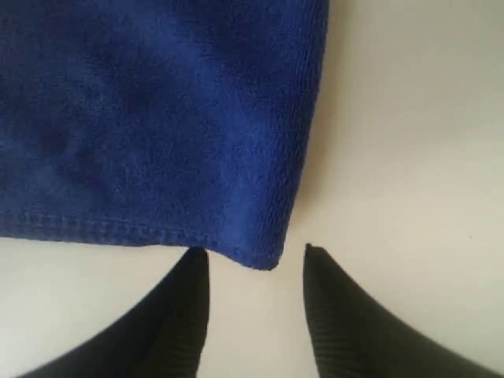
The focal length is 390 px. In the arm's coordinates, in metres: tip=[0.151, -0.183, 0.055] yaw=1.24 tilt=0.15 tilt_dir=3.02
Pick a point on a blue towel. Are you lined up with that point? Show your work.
Blue towel: pixel (156, 116)
Where the gripper would land: (257, 239)
Offset right in the image ≈ -0.037 m
Offset up in the image ≈ 0.046 m
Image right, in the arm's axes = (cos(yaw), sin(yaw)) = (cos(1.24), sin(1.24)) = (0.325, 0.946)
Image up, in the arm's axes = (-sin(yaw), cos(yaw)) = (-0.946, 0.325)
Move = offset right × image right + offset up × image up = -0.037 × (0.325, 0.946) + 0.046 × (-0.946, 0.325) = (-0.056, -0.020) m
New position = tip + move = (0.151, -0.183) + (-0.056, -0.020) = (0.095, -0.203) m
Distance to move = √((-0.056)² + (-0.020)²) = 0.059 m
Lined up (within 0.02 m)? 0.059 ≥ 0.02, so no
